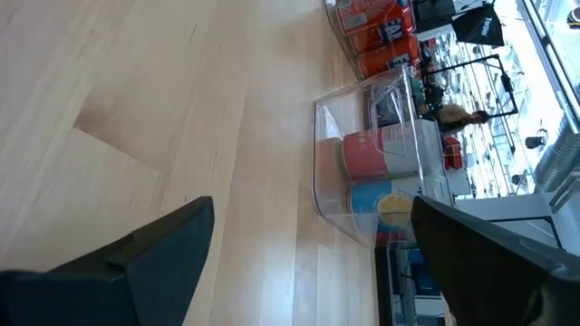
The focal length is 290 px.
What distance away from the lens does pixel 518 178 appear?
3409 millimetres

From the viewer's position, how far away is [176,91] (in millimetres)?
161

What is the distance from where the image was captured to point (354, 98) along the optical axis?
381 mm

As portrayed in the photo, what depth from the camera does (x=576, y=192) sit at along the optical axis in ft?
10.79

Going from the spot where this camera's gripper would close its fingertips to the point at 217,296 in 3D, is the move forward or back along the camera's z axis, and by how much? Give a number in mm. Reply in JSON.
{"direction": "forward", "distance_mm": 50}

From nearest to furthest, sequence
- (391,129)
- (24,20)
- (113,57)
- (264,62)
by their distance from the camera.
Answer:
(24,20) → (113,57) → (264,62) → (391,129)

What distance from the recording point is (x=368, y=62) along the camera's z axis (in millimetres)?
595

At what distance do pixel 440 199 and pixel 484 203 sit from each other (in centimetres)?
401.8

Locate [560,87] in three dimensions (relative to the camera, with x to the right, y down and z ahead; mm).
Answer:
(2912, -822, 3103)

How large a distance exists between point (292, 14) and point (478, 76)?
381.3 centimetres

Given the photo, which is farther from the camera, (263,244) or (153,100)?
(263,244)

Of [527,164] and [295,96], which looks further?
[527,164]

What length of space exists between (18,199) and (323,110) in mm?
307

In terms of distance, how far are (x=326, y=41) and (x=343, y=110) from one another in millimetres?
138

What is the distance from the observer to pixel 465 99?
3374 millimetres

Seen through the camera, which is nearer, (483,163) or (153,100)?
(153,100)

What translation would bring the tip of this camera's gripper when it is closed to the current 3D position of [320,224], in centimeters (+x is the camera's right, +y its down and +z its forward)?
(2.4, 4.3, 19.4)

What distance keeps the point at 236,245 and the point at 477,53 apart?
4063 millimetres

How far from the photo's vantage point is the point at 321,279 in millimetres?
281

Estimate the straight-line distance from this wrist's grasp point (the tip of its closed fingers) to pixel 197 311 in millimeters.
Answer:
86

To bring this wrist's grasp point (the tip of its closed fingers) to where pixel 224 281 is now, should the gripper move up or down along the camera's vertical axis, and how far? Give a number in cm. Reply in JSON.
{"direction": "down", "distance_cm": 4.8}

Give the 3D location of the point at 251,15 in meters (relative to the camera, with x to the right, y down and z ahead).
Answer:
(-0.031, -0.129, 0.254)

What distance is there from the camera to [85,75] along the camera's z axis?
11.8cm

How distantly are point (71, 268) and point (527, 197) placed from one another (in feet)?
14.74

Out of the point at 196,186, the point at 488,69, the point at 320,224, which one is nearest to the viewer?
the point at 196,186

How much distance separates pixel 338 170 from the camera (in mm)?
375

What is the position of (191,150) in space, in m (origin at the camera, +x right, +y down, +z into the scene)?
(-0.053, -0.008, 0.163)
